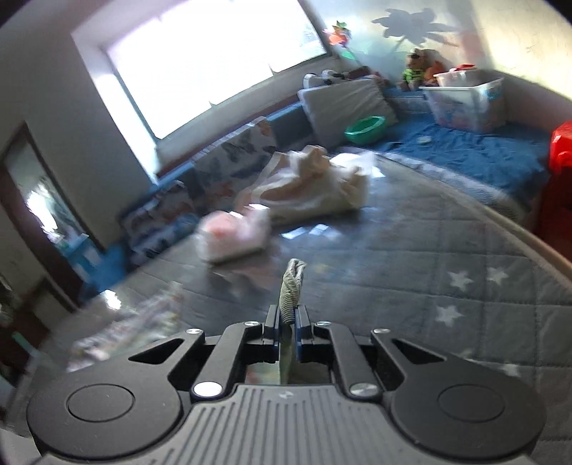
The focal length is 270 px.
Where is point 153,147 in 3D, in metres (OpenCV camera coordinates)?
(-1.323, -1.002, 2.287)

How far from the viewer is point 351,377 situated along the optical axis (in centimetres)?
6.2

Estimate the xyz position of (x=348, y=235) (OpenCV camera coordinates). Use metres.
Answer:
(0.080, -0.016, 0.337)

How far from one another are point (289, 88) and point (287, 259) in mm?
2497

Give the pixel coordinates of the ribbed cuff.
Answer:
(291, 290)

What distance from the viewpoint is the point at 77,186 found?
67.85 inches

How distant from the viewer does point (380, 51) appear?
158.5 centimetres

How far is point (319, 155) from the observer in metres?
0.445

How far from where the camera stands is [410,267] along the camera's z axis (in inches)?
9.64

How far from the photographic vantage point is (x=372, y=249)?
0.293 meters

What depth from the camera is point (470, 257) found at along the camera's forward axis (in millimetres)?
212

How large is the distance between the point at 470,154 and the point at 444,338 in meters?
1.052

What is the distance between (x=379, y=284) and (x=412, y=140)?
1.270m

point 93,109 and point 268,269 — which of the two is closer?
point 268,269

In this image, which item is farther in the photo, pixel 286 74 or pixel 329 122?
pixel 286 74

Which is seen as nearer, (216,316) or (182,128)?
(216,316)

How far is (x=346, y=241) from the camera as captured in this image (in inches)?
12.89

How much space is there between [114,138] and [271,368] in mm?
2200
